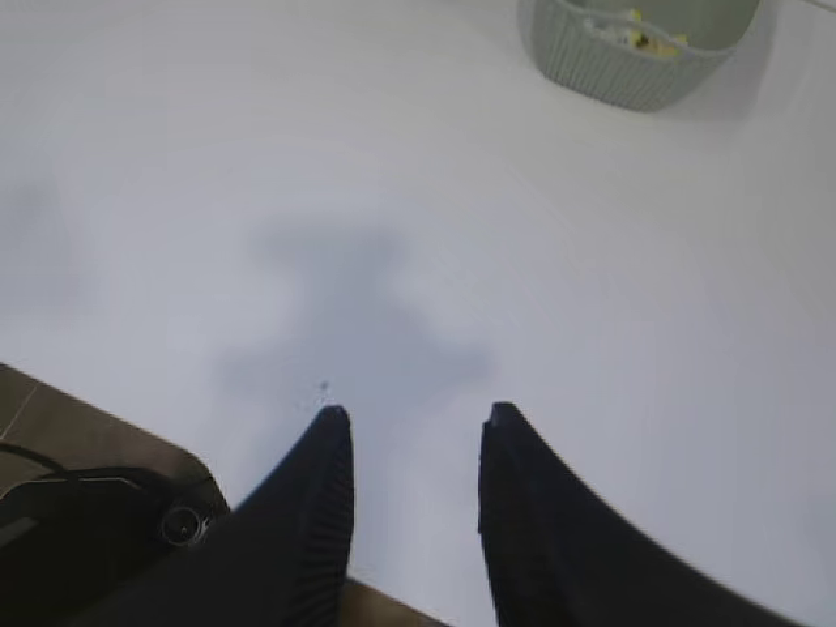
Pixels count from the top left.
For the arm to point straight at the green basket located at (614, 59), its up/down shift in the gripper's own frame is 0.032 m up.
For the fingertips to be even with the green basket, the arm must advance 0.384 m.
With respect to the gripper tips, the lateral displacement of the green basket is 0.151 m right.
